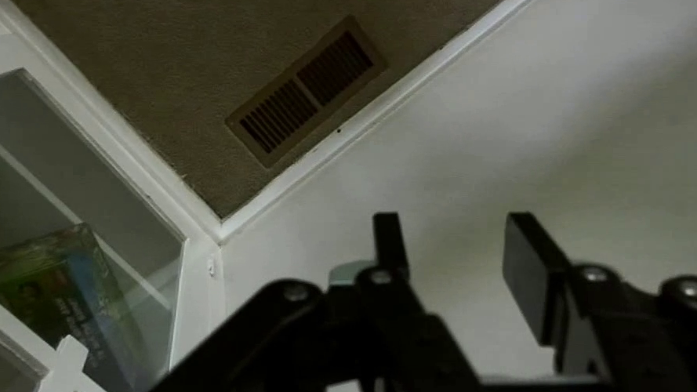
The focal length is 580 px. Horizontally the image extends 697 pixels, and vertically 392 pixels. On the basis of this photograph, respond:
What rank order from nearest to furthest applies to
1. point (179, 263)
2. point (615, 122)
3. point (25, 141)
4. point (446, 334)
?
point (446, 334) < point (615, 122) < point (25, 141) < point (179, 263)

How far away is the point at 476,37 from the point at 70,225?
84.6 centimetres

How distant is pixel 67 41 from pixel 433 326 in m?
1.14

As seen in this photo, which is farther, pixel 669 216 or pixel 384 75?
pixel 384 75

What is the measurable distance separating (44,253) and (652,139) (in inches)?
27.80

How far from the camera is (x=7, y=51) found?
0.91 metres

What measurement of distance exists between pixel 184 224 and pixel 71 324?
441 mm

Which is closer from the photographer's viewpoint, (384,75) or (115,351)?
(115,351)

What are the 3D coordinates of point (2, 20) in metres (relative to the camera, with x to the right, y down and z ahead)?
(-0.593, -0.301, 0.983)

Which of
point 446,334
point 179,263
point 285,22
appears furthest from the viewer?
point 285,22

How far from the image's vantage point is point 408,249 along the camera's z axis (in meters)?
0.76

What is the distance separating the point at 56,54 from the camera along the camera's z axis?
1056mm

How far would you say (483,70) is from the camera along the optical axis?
41.31 inches

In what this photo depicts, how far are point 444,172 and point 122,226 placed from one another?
0.50 metres

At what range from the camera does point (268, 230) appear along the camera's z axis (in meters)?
1.11

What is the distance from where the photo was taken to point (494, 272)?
2.050 feet

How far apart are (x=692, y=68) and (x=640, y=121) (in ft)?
0.30

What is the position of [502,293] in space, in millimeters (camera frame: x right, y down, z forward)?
(158, 100, 593)

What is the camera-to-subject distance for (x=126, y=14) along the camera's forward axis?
3.522 feet

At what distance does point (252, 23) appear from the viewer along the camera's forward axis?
1.13 meters

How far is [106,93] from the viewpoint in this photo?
110.8 cm

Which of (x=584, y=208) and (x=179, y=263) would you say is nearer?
(x=584, y=208)

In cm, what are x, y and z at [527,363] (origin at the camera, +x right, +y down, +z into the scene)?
(15.8, 14.8, 51.3)
